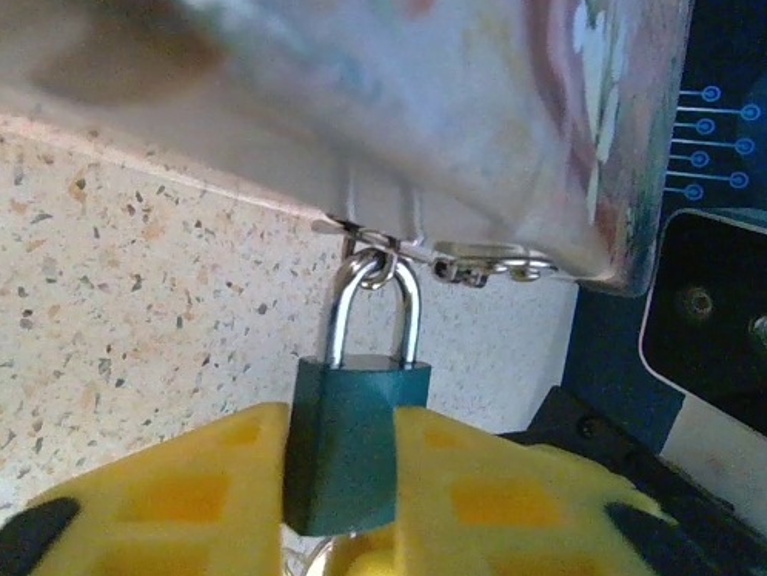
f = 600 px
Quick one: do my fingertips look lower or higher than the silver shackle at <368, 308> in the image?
The fingertips are lower in the image.
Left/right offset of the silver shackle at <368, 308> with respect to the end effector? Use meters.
Something like 0.008m to the right.
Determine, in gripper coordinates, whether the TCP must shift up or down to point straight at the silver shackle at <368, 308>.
The gripper should go down.
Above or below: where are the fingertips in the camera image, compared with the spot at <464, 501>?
In the camera image, the fingertips are above the spot at <464, 501>.
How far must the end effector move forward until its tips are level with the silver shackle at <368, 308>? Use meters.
About 0.111m.
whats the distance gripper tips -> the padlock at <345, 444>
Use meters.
The padlock at <345, 444> is 0.006m away.
